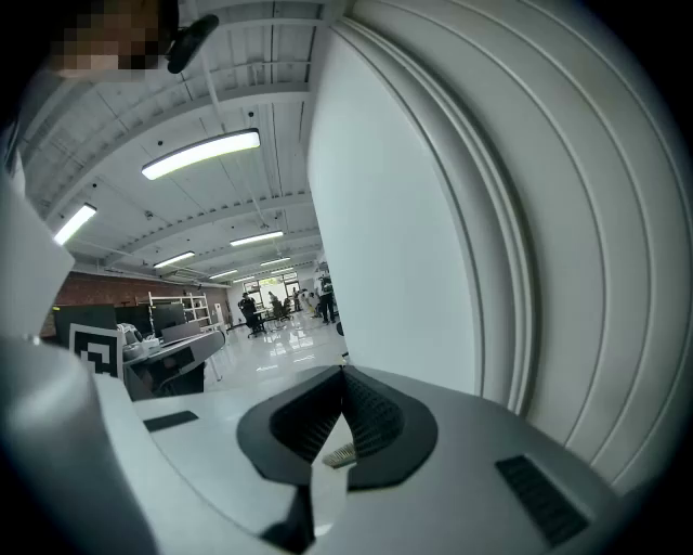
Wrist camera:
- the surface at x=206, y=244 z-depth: 337 centimeters
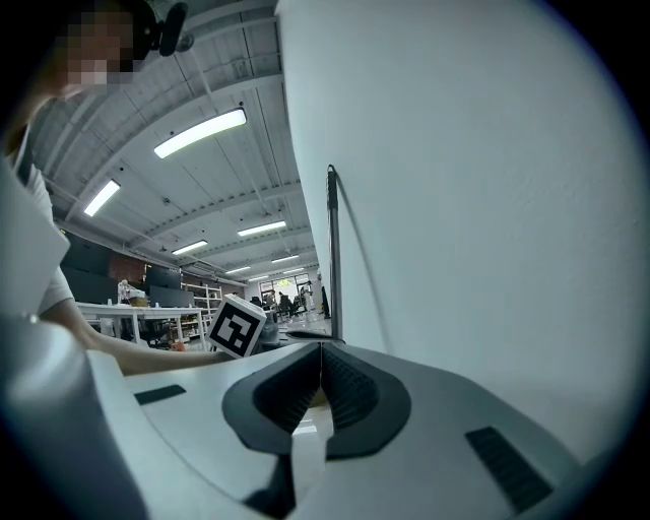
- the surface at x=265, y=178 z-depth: 269 centimeters
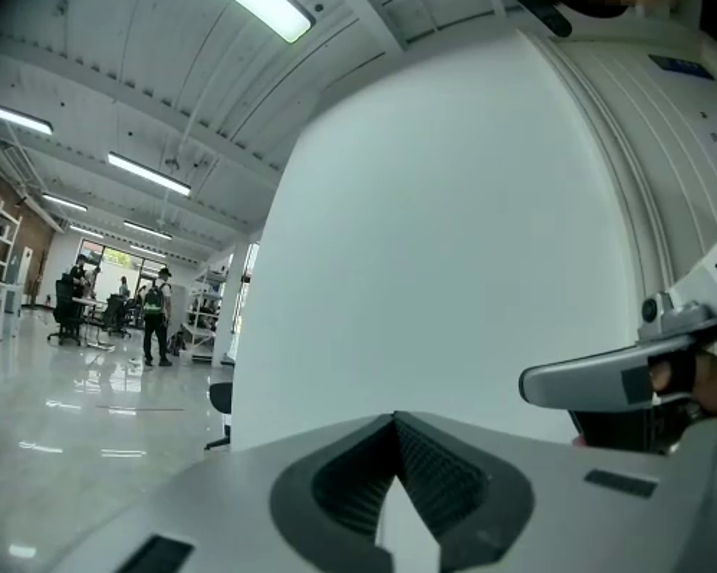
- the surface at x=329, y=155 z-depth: 104 centimeters
